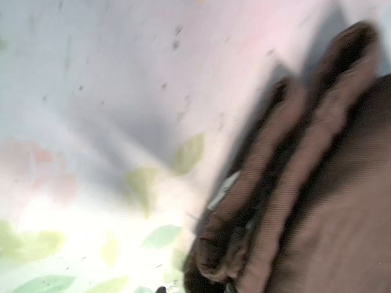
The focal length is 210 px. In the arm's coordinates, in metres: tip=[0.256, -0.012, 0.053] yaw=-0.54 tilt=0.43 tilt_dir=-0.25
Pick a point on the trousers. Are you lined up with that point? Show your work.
Trousers: at (354, 198)
Going straight down, the gripper lands at: (165, 230)
Offset right in the picture ≈ 0.107 m
Offset up in the picture ≈ 0.022 m
Picture right, in the arm's axes = (cos(yaw), sin(yaw)) = (cos(-0.54), sin(-0.54)) = (0.858, -0.514)
Picture up, in the arm's axes = (-sin(yaw), cos(yaw)) = (0.514, 0.858)
Move = offset right · picture right + offset up · picture up = 0.107 · (0.858, -0.514) + 0.022 · (0.514, 0.858) = (0.103, -0.036) m
New position = tip + move = (0.256, -0.012) + (0.103, -0.036) = (0.359, -0.048) m
Length of the move = √(0.103² + (-0.036)²) = 0.109 m
Lined up (within 0.02 m)? 0.109 ≥ 0.02, so no
